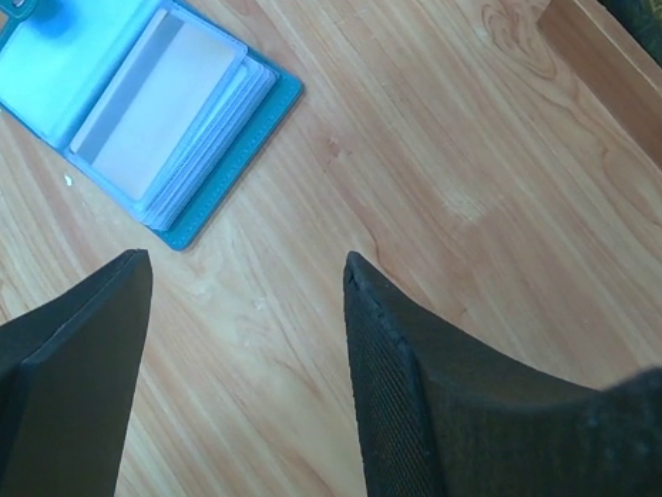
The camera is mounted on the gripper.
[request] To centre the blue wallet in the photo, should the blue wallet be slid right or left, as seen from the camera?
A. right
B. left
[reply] A.
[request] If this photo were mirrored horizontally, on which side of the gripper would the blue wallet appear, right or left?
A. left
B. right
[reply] B.
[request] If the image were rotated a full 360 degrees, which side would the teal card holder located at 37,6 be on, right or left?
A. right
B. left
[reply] B.
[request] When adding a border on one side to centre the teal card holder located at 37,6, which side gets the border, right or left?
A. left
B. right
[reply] A.
